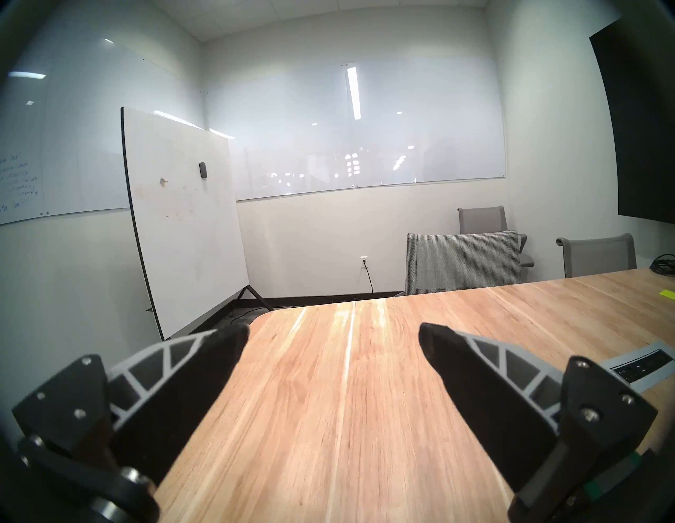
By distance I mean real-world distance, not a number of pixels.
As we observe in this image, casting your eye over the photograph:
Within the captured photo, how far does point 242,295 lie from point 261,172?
1332 millimetres

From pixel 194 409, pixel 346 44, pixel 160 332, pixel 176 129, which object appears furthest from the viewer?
pixel 346 44

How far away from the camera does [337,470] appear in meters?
0.291

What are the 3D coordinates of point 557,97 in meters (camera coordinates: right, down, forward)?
(1.508, -1.107, 1.380)

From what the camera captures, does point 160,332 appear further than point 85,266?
Yes

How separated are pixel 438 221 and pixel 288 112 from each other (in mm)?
1822

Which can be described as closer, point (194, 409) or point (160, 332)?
point (194, 409)

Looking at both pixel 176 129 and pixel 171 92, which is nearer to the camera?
pixel 176 129

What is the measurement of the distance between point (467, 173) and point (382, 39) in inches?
60.10

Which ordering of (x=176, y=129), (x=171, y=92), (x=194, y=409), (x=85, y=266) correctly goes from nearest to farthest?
(x=194, y=409), (x=85, y=266), (x=176, y=129), (x=171, y=92)

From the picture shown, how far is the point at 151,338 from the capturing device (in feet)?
5.658

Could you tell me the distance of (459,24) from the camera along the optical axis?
2026 mm

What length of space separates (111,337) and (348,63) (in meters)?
2.947

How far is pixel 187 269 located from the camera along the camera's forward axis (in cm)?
182.9

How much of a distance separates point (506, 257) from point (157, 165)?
203.9cm

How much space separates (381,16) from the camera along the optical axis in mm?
2104

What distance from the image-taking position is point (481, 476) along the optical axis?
0.817 feet

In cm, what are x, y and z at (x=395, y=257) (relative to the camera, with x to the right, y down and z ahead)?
(60.4, -2.2, 257.9)

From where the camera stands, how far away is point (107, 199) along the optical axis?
1414 mm

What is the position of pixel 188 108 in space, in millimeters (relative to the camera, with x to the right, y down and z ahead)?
(-1419, -1461, 2214)

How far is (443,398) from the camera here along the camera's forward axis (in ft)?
1.293

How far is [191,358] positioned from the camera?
0.236 feet

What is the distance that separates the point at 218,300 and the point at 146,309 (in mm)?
589
